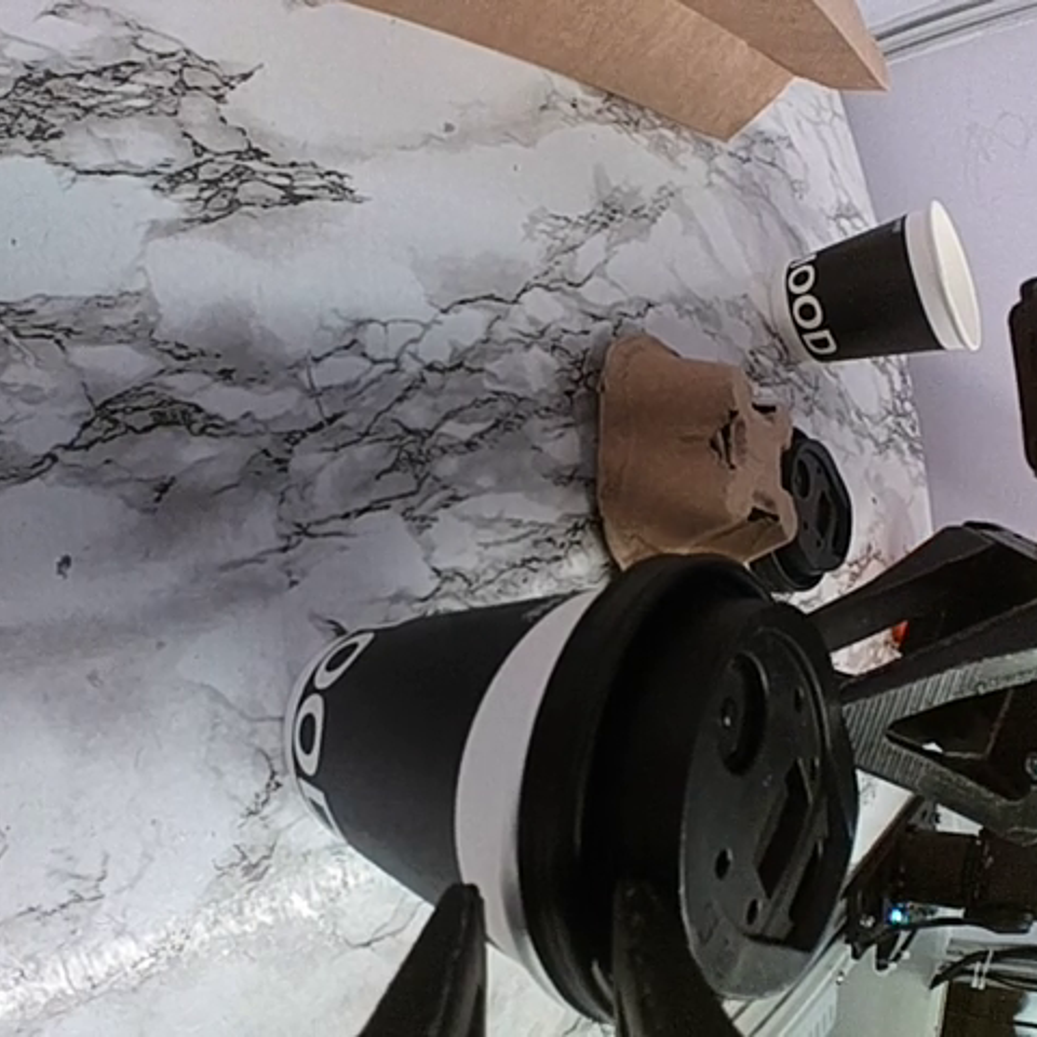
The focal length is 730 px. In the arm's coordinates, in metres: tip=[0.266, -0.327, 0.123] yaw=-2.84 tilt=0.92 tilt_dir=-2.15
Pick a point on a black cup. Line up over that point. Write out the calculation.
Black cup: pixel (556, 750)
Spot straight below the gripper: (549, 912)
Gap right in the picture: about 0.002 m
Gap up in the picture: about 0.023 m
Picture right, in the arm's axes = (cos(yaw), sin(yaw)) = (cos(-2.84), sin(-2.84)) = (-0.955, -0.297)
Picture up, in the arm's axes = (-sin(yaw), cos(yaw)) = (0.297, -0.955)
Move = gap right * picture right + gap up * picture up = 0.002 * (-0.955, -0.297) + 0.023 * (0.297, -0.955) = (0.005, -0.023) m
Goal = tip + move = (0.266, -0.327) + (0.005, -0.023) = (0.271, -0.350) m
Distance to move = sqrt(0.005^2 + (-0.023)^2) = 0.024 m
Lined up already (within 0.02 m)? 0.024 >= 0.02, so no
